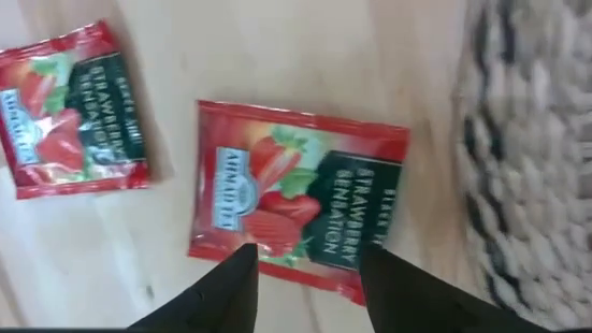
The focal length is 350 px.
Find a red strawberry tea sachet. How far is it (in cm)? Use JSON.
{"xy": [56, 82], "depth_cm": 14.4}
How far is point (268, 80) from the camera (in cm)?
12.4
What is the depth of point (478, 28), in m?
0.10
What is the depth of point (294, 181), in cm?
12.6
